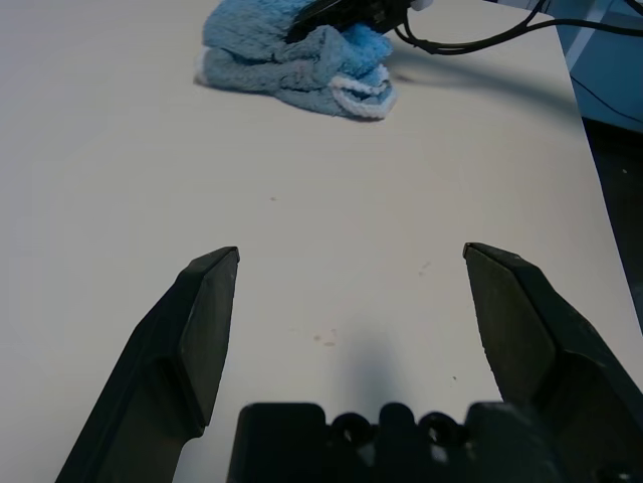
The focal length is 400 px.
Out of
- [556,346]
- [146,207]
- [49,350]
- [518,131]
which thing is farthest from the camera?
[518,131]

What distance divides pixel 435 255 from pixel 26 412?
20.3cm

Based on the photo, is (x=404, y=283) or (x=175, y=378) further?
(x=404, y=283)

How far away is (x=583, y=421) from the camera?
0.234ft

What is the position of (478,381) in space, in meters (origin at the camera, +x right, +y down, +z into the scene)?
(0.070, 0.061, 0.176)

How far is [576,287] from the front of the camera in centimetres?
22.7

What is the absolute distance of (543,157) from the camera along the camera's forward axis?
32.8 centimetres

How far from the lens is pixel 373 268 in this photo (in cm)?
21.9

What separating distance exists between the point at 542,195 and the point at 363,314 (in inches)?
7.19

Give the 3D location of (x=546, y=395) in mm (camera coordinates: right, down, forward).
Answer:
(45, 30, 79)

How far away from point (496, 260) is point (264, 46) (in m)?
0.29

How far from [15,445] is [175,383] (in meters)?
0.11

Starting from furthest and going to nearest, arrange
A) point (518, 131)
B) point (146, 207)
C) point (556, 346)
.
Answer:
point (518, 131) → point (146, 207) → point (556, 346)

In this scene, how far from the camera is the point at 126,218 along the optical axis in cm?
21.9

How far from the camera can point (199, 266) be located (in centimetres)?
10.3

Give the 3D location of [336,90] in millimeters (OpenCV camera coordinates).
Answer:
(12, -123, 317)

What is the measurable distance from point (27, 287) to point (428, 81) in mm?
380

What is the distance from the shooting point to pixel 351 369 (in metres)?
0.17

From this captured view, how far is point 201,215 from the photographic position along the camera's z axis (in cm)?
22.9

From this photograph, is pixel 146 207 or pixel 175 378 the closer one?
pixel 175 378

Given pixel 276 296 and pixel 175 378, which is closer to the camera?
pixel 175 378

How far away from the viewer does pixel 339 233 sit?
234 millimetres

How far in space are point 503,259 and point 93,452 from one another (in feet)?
0.31
